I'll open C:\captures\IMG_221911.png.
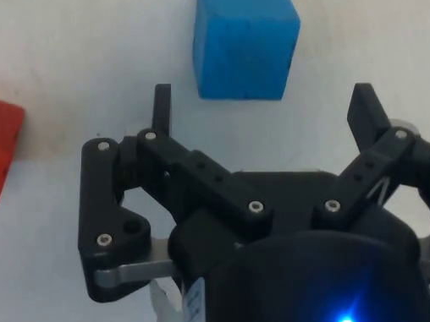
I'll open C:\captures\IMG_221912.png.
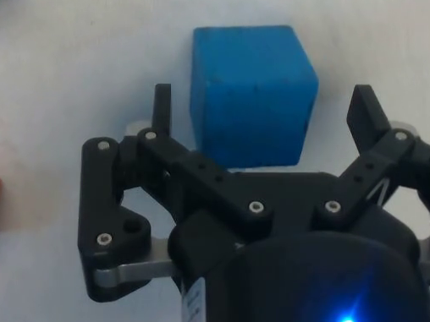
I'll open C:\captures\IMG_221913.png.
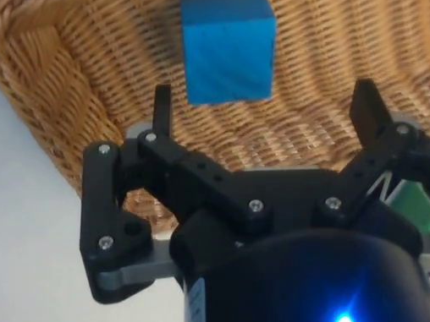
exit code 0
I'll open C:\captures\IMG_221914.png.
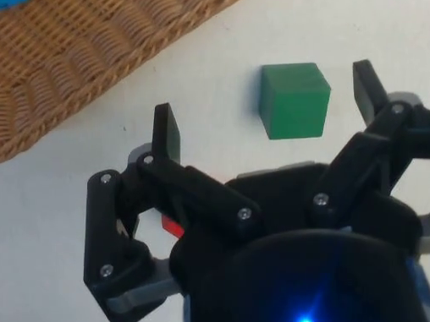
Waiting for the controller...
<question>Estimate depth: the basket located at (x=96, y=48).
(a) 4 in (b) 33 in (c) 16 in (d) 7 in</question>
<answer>(c) 16 in</answer>
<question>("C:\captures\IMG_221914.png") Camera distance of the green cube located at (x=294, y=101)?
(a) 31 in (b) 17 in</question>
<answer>(b) 17 in</answer>
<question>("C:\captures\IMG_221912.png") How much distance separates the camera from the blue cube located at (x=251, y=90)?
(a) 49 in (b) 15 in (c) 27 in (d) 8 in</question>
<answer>(d) 8 in</answer>
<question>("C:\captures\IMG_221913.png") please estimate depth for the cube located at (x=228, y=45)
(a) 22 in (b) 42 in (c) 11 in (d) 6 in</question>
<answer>(c) 11 in</answer>
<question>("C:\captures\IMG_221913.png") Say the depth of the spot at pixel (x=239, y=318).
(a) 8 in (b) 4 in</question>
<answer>(b) 4 in</answer>
